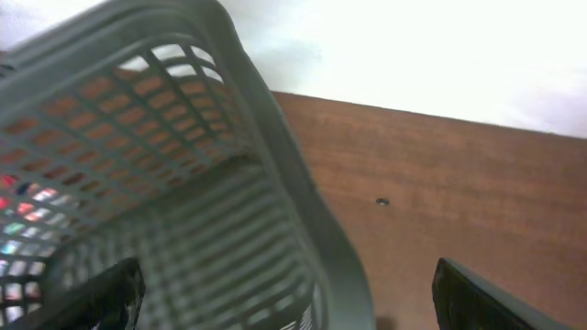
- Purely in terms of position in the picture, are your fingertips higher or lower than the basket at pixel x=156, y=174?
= lower
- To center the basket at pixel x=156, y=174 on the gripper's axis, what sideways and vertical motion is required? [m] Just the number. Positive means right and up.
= -0.187, -0.112
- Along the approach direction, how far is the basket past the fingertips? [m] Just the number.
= 0.292
